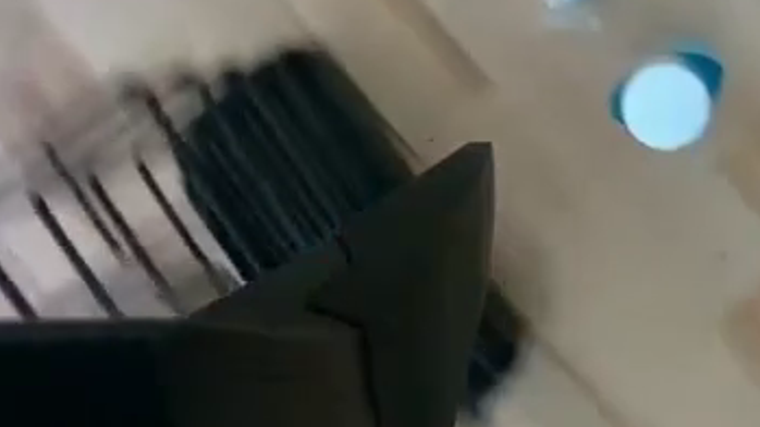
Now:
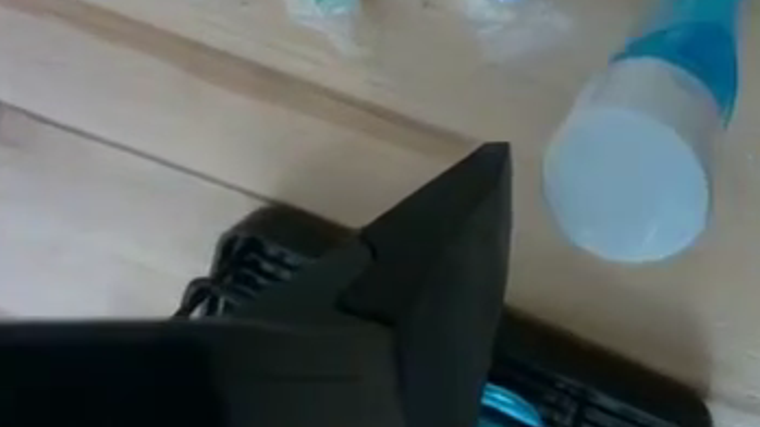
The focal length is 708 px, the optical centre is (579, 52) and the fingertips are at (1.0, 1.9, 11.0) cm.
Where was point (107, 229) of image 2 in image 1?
[183, 1]
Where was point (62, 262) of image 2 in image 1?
[129, 8]
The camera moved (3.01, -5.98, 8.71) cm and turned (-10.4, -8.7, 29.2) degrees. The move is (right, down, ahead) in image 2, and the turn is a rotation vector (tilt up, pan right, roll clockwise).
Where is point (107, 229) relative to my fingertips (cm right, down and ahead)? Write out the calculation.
Match in image 1: (183, 1)
Lens distortion: small
Corrected for the turn = (183, 1) rotated by (10.4, 8.7, -29.2) degrees = (301, 46)
Shift in x = 301 - 107 = 194 px
Pixels from centre = 301 - 579 = -278 px
Depth = (focal length × move right - pixels from centre × move ahead) / shift = (708 × 3.01 - (-278) × 8.71) / 194 = (2131.08 - (-2421.38)) / 194 = 4552.46 / 194 = 23.5 cm
Right of the camera ≈ -15.9 cm
Down from the camera ≈ 6.0 cm
Offset = (right, down, depth) - fingertips = (-15.9, 6.0, 23.5) - (1.0, 1.9, 11.0) = (-16.9, 4.1, 12.5) cm
Between the fingers? no
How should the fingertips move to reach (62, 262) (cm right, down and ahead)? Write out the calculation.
Match in image 1: (129, 8)
Lens distortion: small
Corrected for the turn = (129, 8) rotated by (10.4, 8.7, -29.2) degrees = (266, 75)
Shift in x = 266 - 62 = 204 px
Pixels from centre = 266 - 579 = -313 px
Depth = (focal length × move right - pixels from centre × move ahead) / shift = (708 × 3.01 - (-313) × 8.71) / 204 = (2131.08 - (-2726.23)) / 204 = 4857.31 / 204 = 23.8 cm
Right of the camera ≈ -17.7 cm
Down from the camera ≈ 7.2 cm
Offset = (right, down, depth) - fingertips = (-17.7, 7.2, 23.8) - (1.0, 1.9, 11.0) = (-18.7, 5.3, 12.8) cm
Between the fingers? no
